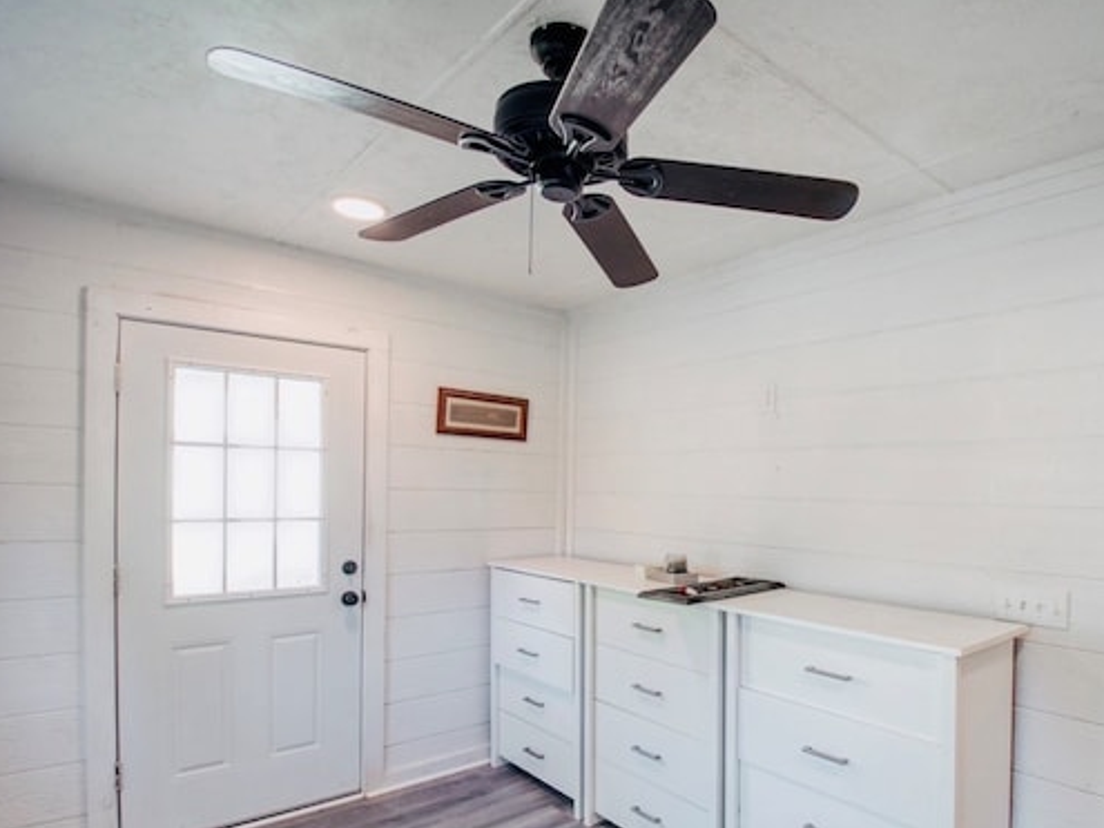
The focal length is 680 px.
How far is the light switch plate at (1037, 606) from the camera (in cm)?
201.2
